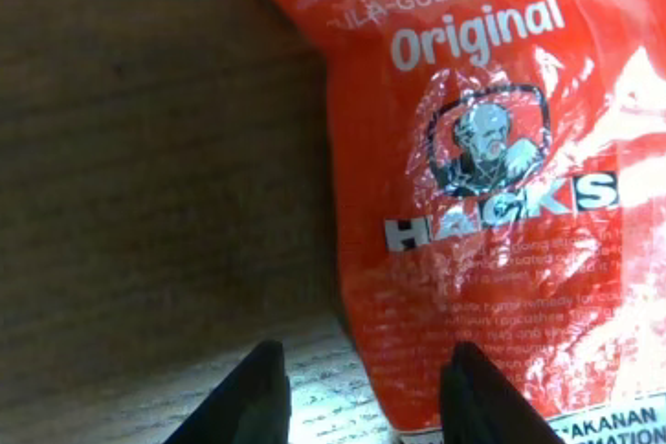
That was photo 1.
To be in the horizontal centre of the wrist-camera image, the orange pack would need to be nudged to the left.
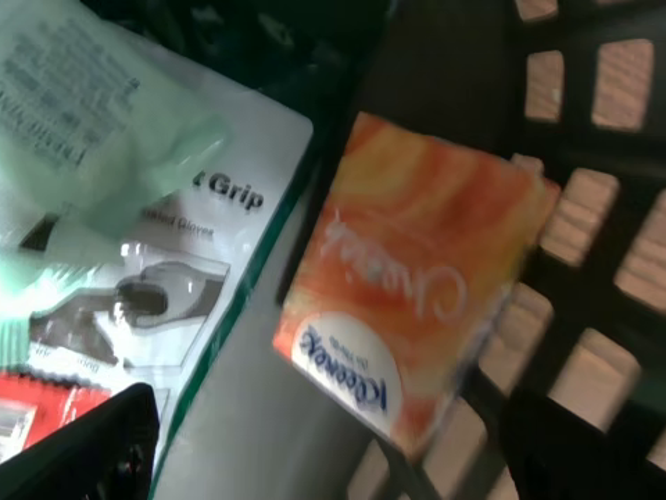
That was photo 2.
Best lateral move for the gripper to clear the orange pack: left.
